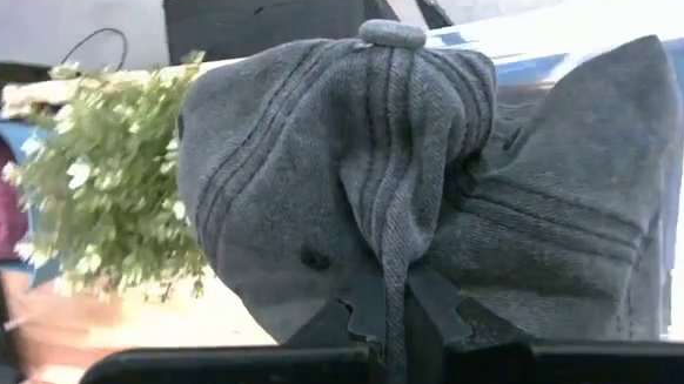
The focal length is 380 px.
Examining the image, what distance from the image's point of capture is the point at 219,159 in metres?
0.121

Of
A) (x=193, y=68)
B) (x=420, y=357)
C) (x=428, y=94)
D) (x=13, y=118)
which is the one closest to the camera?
(x=420, y=357)

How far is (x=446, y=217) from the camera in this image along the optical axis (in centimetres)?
11.3

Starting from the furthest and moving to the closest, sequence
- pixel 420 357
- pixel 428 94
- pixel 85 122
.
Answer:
pixel 85 122, pixel 428 94, pixel 420 357

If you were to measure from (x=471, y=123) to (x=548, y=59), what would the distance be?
9.43 inches

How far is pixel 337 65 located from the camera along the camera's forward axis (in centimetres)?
10.4

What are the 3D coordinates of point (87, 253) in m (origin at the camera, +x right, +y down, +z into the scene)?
(-0.163, 0.039, 0.247)

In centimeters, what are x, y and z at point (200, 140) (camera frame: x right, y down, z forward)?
(-4.6, -1.7, 12.6)

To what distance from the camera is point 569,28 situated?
286 mm

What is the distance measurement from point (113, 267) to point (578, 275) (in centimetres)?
26.2

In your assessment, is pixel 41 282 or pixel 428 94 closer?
pixel 428 94

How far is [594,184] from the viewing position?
112 mm

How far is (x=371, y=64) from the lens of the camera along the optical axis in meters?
0.101

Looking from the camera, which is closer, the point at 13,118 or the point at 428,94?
the point at 428,94

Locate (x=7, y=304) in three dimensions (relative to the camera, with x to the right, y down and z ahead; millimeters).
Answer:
(-535, 181, 619)

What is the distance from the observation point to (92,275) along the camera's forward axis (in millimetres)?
256

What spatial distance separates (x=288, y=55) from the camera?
11.7 cm

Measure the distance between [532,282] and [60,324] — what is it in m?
0.704

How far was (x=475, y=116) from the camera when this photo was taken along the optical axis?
0.343 feet

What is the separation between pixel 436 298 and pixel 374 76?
59 mm

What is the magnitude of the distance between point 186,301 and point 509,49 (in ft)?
1.560

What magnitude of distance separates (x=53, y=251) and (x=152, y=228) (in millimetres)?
61

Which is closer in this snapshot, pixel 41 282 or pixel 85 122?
pixel 85 122
